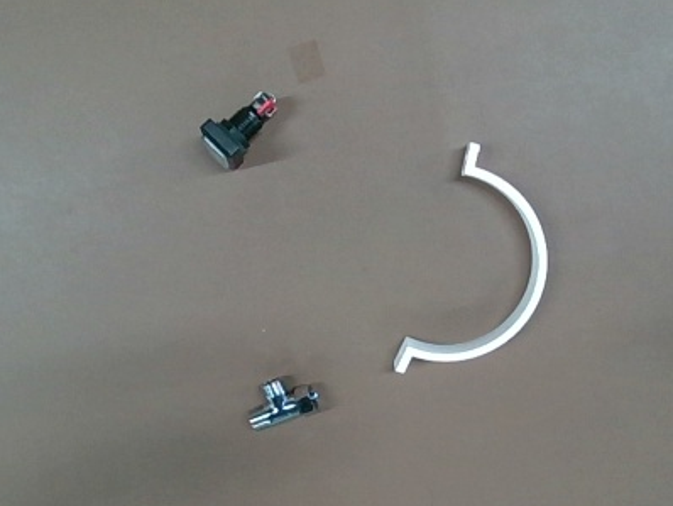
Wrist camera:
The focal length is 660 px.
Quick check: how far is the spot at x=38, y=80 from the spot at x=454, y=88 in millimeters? about 339 millimetres
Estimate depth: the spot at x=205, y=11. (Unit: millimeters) about 536 millimetres
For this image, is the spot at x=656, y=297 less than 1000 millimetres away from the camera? yes
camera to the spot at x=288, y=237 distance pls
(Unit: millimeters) about 547 millimetres
